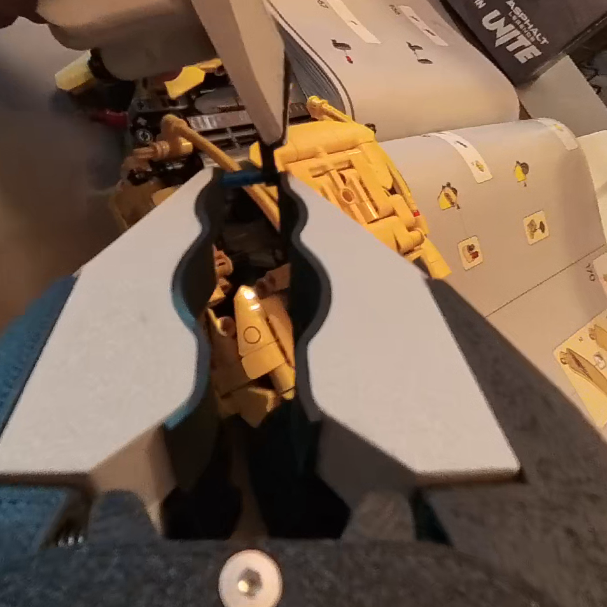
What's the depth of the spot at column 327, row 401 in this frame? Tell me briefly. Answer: The z-distance from the camera to the spot at column 327, row 401 is 7.6 centimeters.
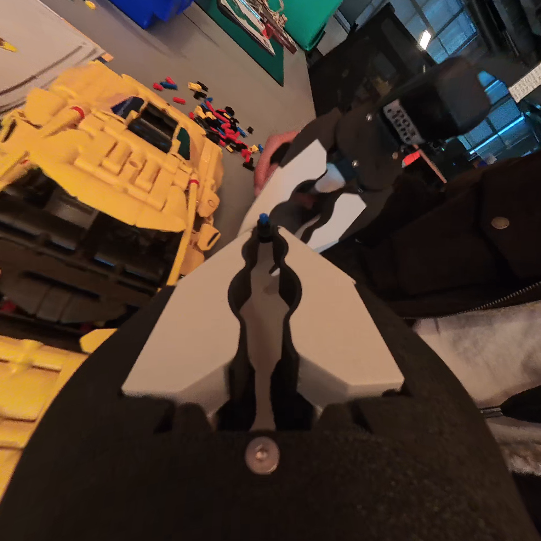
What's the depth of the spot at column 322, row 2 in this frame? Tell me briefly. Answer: The z-distance from the camera to the spot at column 322, row 2 is 101.2 centimeters.
